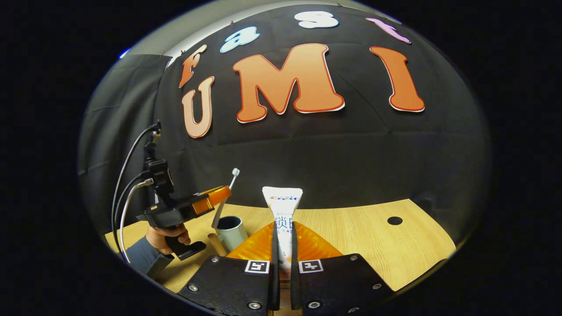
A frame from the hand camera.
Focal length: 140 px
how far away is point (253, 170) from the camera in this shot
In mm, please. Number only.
495
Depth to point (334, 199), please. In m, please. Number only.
0.428
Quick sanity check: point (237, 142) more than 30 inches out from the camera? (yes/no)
no
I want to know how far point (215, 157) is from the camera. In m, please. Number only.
0.542
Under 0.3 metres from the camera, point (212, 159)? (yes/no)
no
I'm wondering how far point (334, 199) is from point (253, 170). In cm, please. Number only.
30.0
